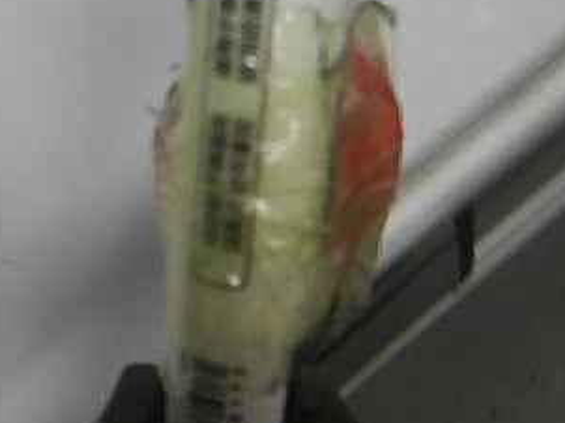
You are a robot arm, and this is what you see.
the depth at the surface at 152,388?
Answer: 105 millimeters
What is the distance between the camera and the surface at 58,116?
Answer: 166 millimeters
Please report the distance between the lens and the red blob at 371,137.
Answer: 97 millimeters
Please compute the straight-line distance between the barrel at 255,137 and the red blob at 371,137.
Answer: 18 millimeters
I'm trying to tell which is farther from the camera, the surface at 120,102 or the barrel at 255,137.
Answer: The surface at 120,102
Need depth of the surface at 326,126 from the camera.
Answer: 87 millimeters
